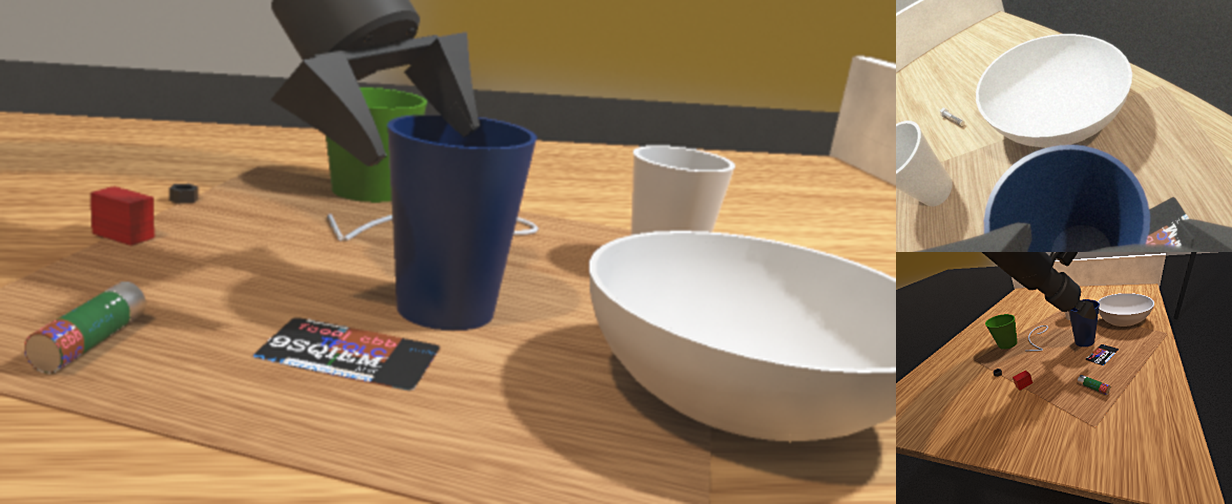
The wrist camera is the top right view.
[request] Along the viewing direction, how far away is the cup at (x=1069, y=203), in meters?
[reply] About 0.180 meters.
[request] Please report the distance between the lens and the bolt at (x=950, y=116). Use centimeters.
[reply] About 31.9 centimeters.
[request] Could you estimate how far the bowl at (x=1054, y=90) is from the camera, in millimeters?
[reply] About 328 millimeters.
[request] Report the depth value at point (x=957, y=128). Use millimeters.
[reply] About 316 millimeters.
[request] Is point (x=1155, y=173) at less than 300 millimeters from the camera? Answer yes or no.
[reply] Yes.
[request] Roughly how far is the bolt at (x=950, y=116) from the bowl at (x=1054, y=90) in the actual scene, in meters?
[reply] About 0.152 meters.
